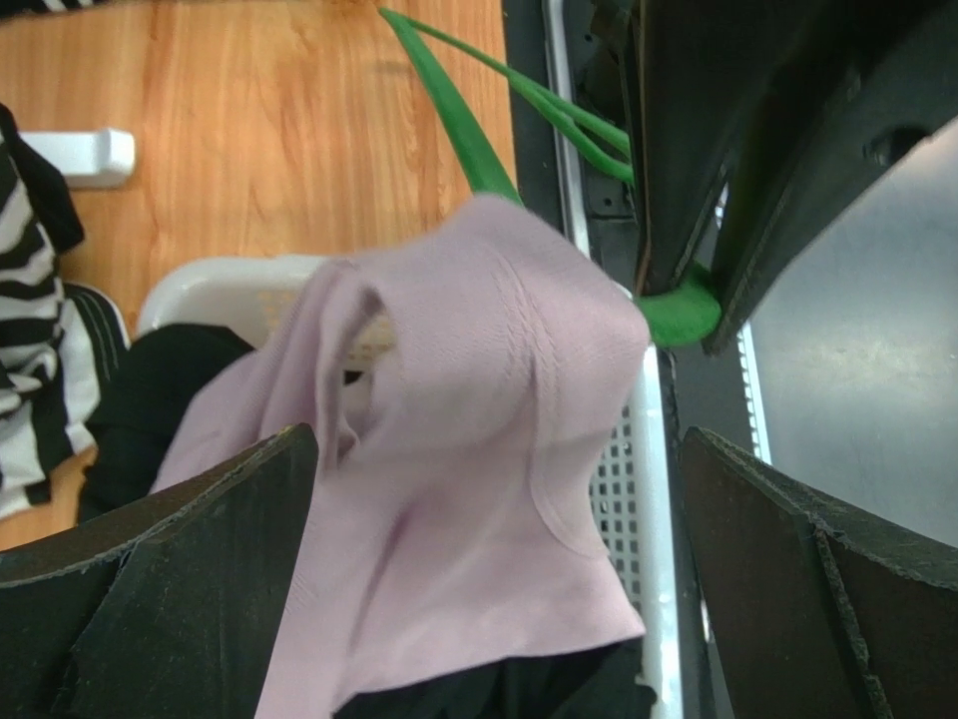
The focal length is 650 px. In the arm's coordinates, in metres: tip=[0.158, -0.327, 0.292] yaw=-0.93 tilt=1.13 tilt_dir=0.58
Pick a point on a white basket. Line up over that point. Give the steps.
White basket: pixel (224, 291)
Where the gripper would land: (498, 448)
Error right in the image: about -0.117 m
Error up in the image: about 0.097 m
Image right, in the arm's axes = (cos(yaw), sin(yaw)) = (cos(-0.93), sin(-0.93)) = (0.598, -0.802)
Image up, in the arm's axes = (-sin(yaw), cos(yaw)) = (0.802, 0.598)
Move = error right * image right + error up * image up = -0.117 * (0.598, -0.802) + 0.097 * (0.802, 0.598) = (0.008, 0.152) m
Goal = tip + move = (0.158, -0.327) + (0.008, 0.152) = (0.166, -0.175) m
Distance to move = sqrt(0.008^2 + 0.152^2) = 0.152 m
Lined up before moving (within 0.02 m)? 0.152 >= 0.02, so no
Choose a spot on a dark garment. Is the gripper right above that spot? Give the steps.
Dark garment: pixel (179, 356)
Where the gripper would land: (498, 448)
Error right in the image: about -0.133 m
Error up in the image: about 0.061 m
Image right, in the arm's axes = (cos(yaw), sin(yaw)) = (cos(-0.93), sin(-0.93)) = (0.598, -0.802)
Image up, in the arm's axes = (-sin(yaw), cos(yaw)) = (0.802, 0.598)
Move = error right * image right + error up * image up = -0.133 * (0.598, -0.802) + 0.061 * (0.802, 0.598) = (-0.031, 0.143) m
Goal = tip + move = (0.158, -0.327) + (-0.031, 0.143) = (0.127, -0.184) m
Distance to move = sqrt((-0.031)^2 + 0.143^2) = 0.146 m
Lined up (within 0.02 m)? 0.146 >= 0.02, so no
